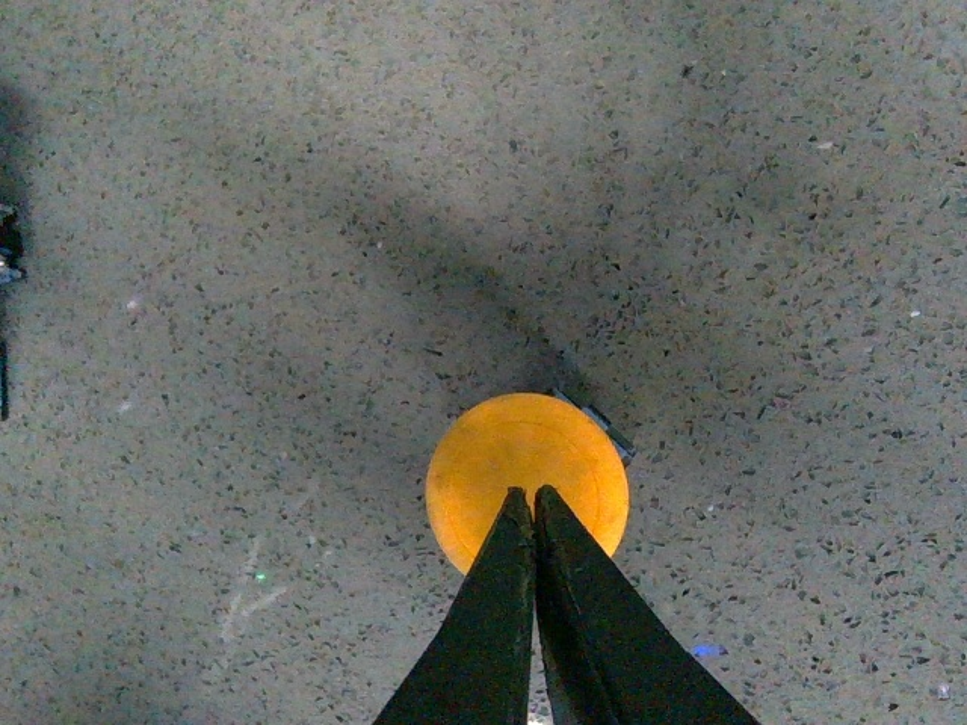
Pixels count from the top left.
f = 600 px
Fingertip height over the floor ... 7.8 cm.
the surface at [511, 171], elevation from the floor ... 0.0 cm.
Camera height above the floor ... 17.8 cm.
